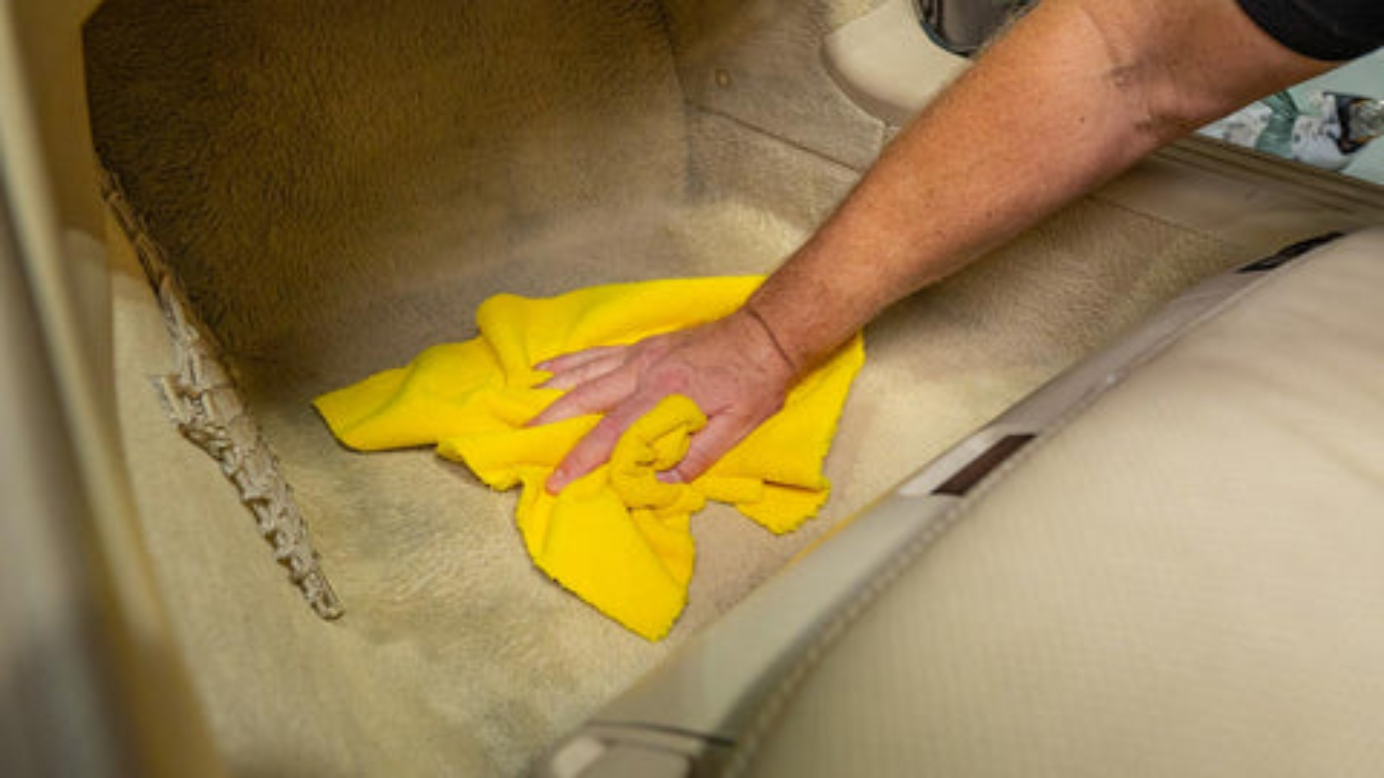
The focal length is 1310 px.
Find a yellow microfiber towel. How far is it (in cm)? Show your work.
Pixel: (627, 491)
Opposite edges: (321, 399), (828, 485)
Size in the image = √((828 − 321)² + (485 − 399)²) = 514 px
Real size ≈ 34.0 cm
Distance from the camera = focal length × real size ÷ size in the image = 1310 × 34.0 ÷ 514 = 86.7 cm
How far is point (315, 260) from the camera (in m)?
0.965
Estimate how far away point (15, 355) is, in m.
0.420
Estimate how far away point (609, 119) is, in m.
1.108
